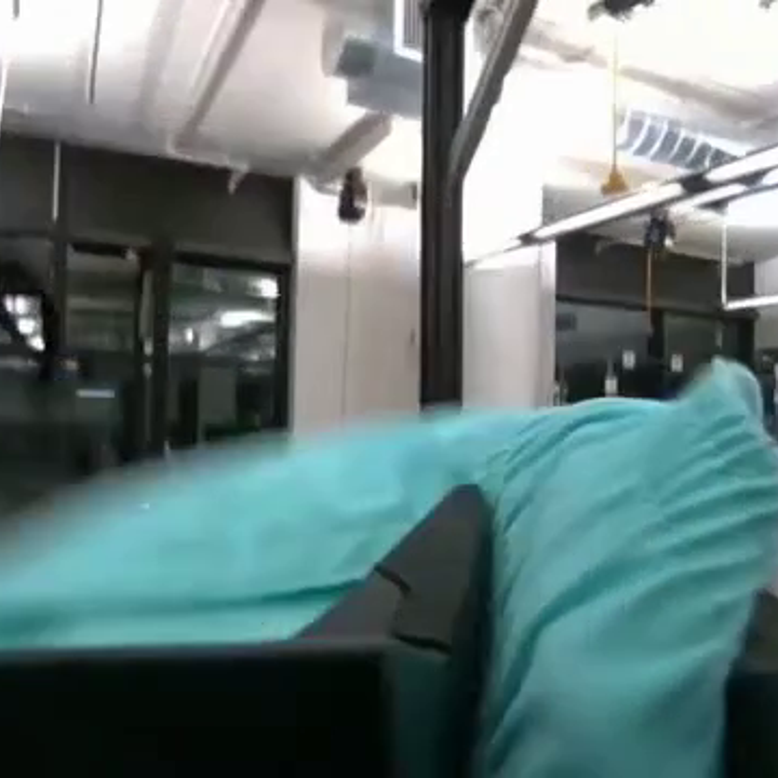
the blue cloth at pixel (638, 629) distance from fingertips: 1.7 inches
